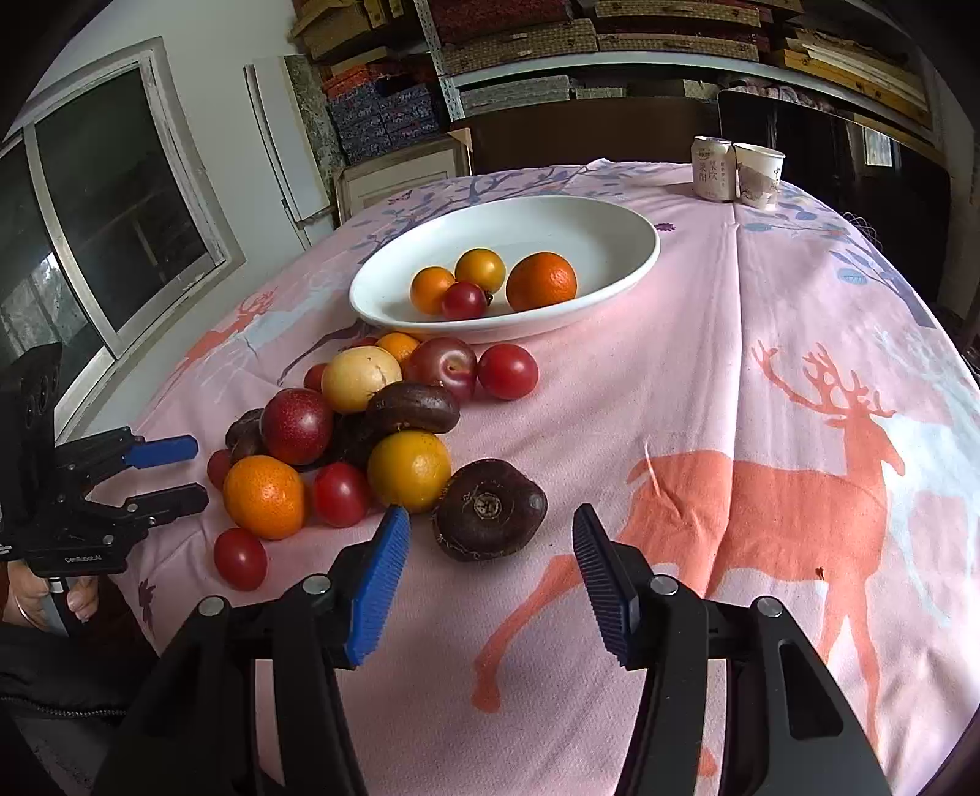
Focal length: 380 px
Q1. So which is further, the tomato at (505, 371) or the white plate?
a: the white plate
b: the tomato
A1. a

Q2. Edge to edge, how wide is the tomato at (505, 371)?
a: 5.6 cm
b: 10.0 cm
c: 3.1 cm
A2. c

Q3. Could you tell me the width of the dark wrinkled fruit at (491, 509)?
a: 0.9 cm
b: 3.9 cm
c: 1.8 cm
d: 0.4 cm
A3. b

